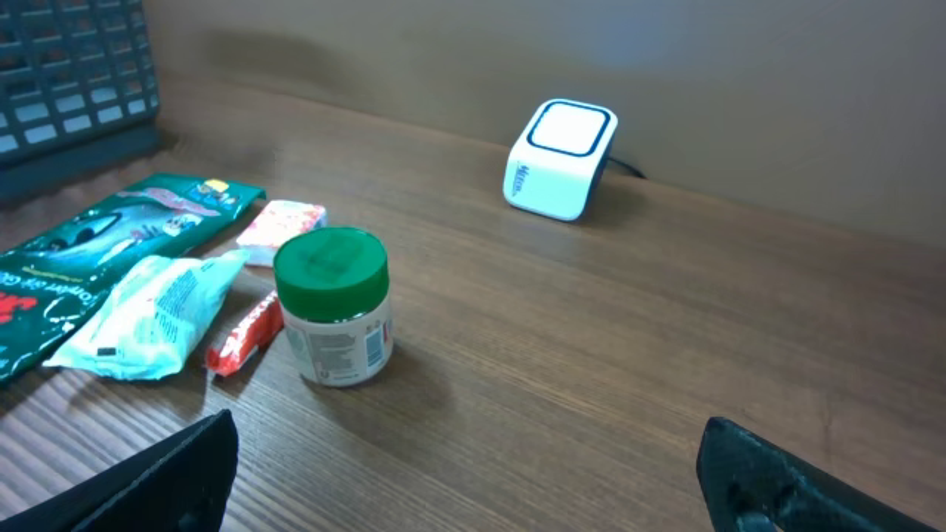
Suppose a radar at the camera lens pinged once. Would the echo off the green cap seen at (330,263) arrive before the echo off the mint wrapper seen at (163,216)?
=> yes
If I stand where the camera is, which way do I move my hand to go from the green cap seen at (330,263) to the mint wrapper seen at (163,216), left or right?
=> left
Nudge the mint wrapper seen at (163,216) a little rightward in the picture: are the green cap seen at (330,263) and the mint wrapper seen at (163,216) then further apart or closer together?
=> closer together
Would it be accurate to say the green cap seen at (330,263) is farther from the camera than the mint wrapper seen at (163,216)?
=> no
